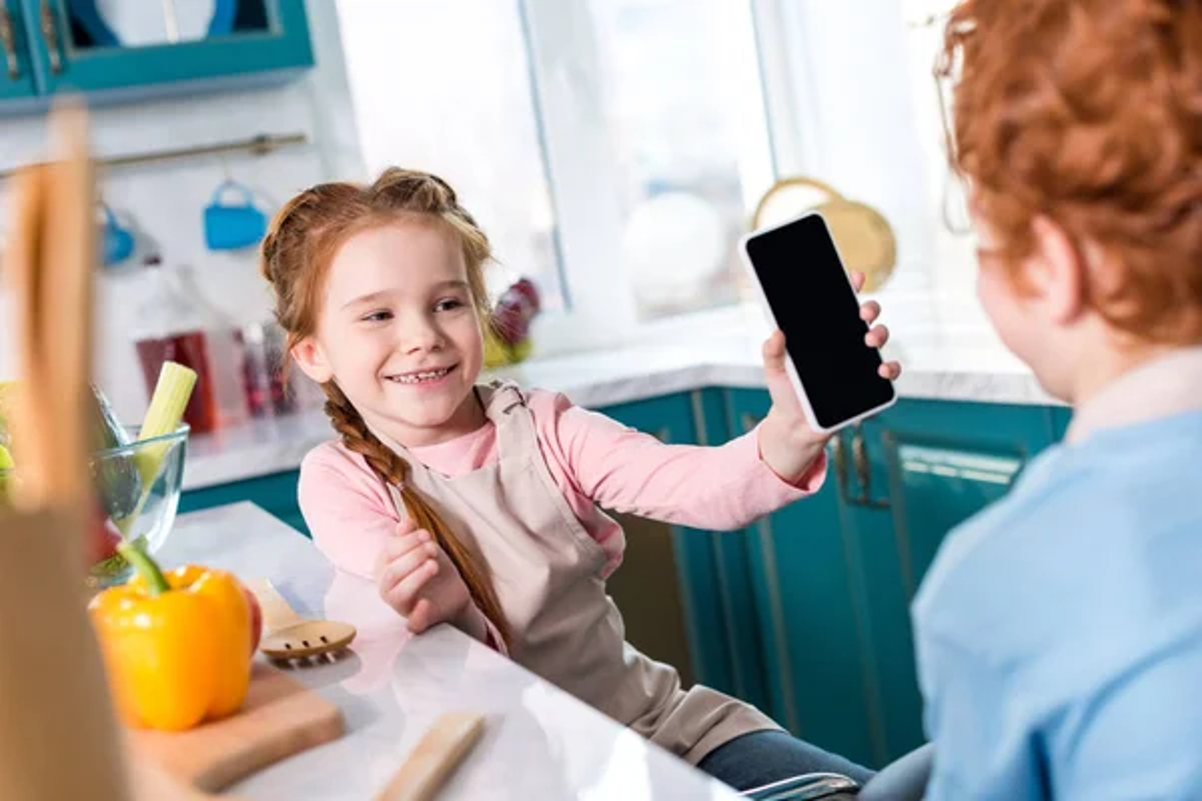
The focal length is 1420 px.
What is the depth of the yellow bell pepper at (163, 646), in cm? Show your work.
Edge pixels: (138, 538), (138, 728)
Real size ≈ 12.4 cm
Size in pixels = 728 - 538 = 190 px
Depth = focal length * real size / size in pixels = 1420 * 12.4 / 190 = 92.7 cm
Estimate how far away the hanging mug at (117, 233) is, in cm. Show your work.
Edge pixels: (105, 203), (105, 266)
Real size ≈ 12.8 cm
Size in pixels = 266 - 203 = 63 px
Depth = focal length * real size / size in pixels = 1420 * 12.8 / 63 = 288.5 cm
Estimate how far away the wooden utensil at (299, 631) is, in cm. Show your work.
Edge pixels: (251, 588), (352, 641)
Real size ≈ 9.0 cm
Size in pixels = sqrt((352 - 251)^2 + (641 - 588)^2) = 114 px
Depth = focal length * real size / size in pixels = 1420 * 9.0 / 114 = 112.1 cm
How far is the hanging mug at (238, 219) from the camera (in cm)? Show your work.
Edge pixels: (231, 179), (231, 251)
Real size ≈ 14.9 cm
Size in pixels = 251 - 179 = 72 px
Depth = focal length * real size / size in pixels = 1420 * 14.9 / 72 = 293.9 cm
